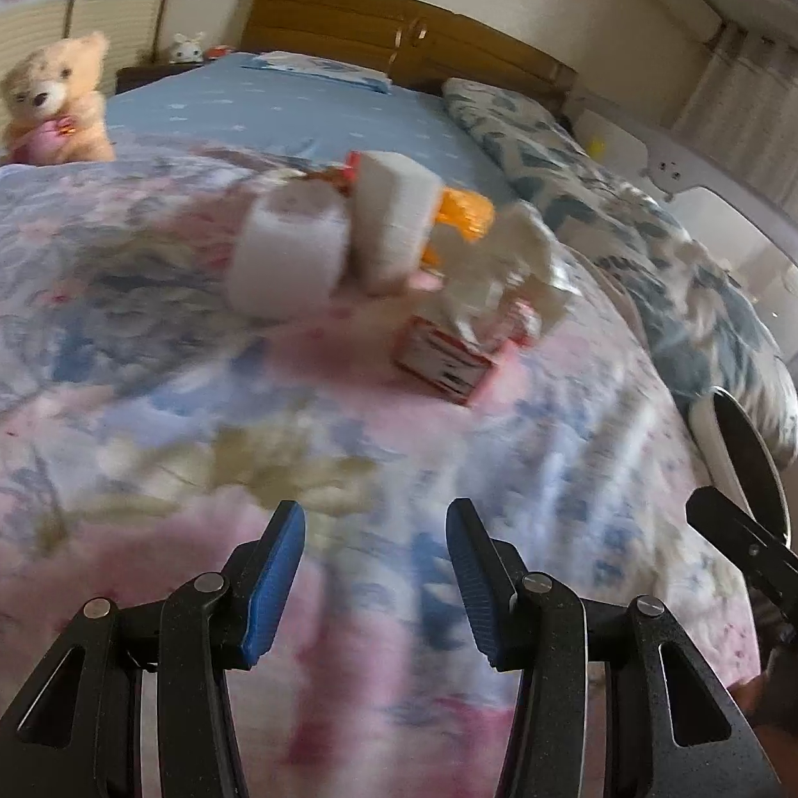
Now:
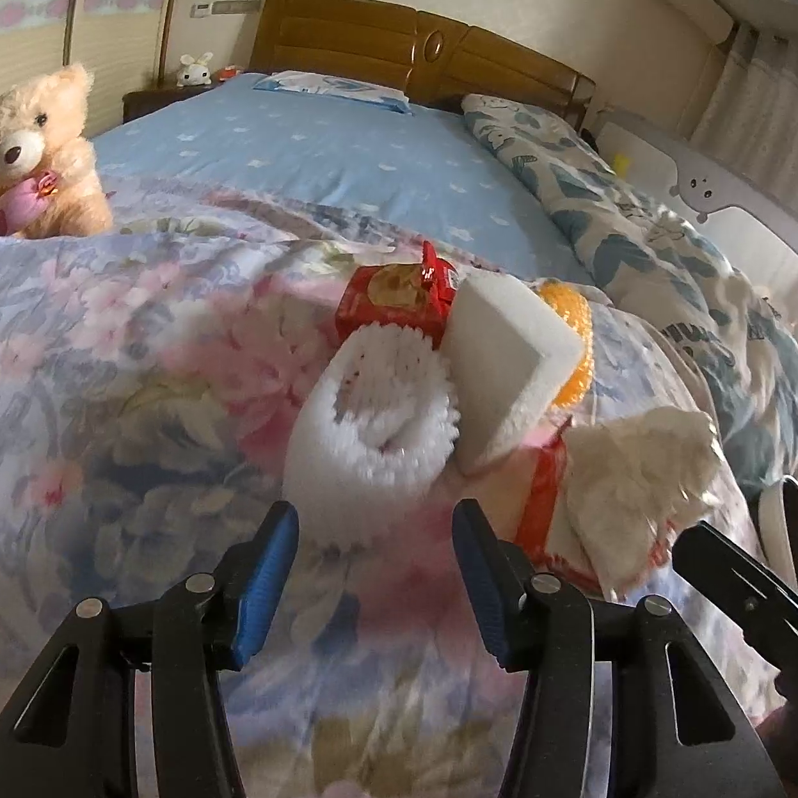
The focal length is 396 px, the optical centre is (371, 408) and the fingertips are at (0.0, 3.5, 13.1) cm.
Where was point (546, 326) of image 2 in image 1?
[412, 167]
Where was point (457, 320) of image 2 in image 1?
[356, 180]
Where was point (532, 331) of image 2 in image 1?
[399, 167]
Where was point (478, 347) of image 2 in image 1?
[364, 188]
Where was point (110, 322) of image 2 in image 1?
[115, 208]
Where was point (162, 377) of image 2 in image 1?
[153, 233]
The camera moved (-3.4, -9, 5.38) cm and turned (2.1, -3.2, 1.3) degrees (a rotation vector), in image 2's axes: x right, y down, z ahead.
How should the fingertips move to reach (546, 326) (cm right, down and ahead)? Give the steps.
In image 1: (412, 167)
Lens distortion: too large to triangulate
Depth by eye ≈ 12.8 cm
Right of the camera ≈ 6.2 cm
Down from the camera ≈ -2.9 cm
Offset = (right, down, depth) − fingertips = (6.2, -2.9, 12.8) − (0.0, 3.5, 13.1) = (6.2, -6.4, -0.3) cm
Between the fingers? no
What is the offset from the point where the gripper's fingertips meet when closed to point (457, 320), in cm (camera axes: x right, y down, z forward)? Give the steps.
In image 1: (356, 180)
Lens distortion: too large to triangulate
Depth by eye ≈ 14.9 cm
Right of the camera = (x − centre x) × depth ÷ focal length = (457 − 371) × 14.9 ÷ 396 = 3.2 cm
Down from the camera = (y − centre y) × depth ÷ focal length = (320 − 408) × 14.9 ÷ 396 = -3.3 cm
Offset = (right, down, depth) − fingertips = (3.2, -3.3, 14.9) − (0.0, 3.5, 13.1) = (3.2, -6.8, 1.8) cm
Between the fingers? no
